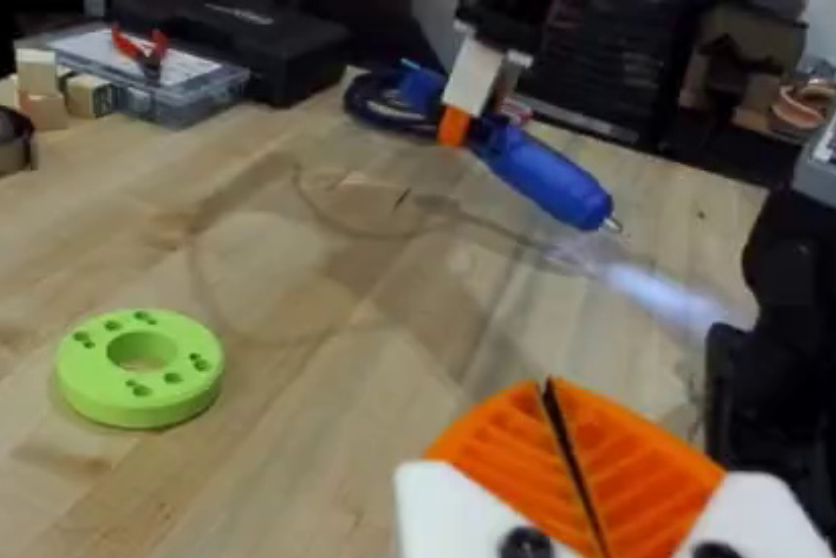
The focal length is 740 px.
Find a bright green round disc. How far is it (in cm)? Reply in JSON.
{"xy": [138, 358], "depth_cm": 42.2}
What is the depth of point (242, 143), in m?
0.71
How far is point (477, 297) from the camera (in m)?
0.56
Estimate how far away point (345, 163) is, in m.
0.71
